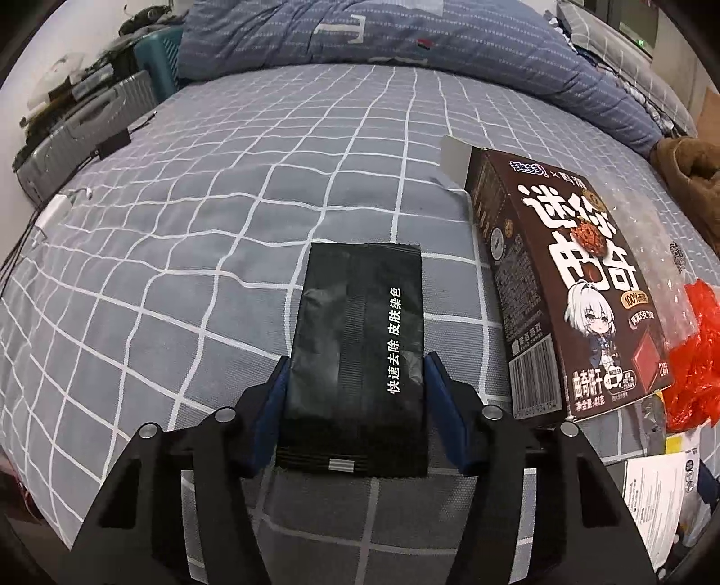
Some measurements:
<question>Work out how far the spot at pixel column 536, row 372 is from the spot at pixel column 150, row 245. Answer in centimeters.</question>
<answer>24</answer>
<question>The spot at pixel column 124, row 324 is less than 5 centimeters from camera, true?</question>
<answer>no</answer>
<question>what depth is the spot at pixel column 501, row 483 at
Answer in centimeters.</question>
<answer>5</answer>
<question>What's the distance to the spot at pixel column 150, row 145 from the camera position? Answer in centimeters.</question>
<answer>28</answer>
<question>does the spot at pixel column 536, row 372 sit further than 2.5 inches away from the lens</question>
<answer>yes</answer>
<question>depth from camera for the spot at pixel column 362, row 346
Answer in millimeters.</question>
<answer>113</answer>
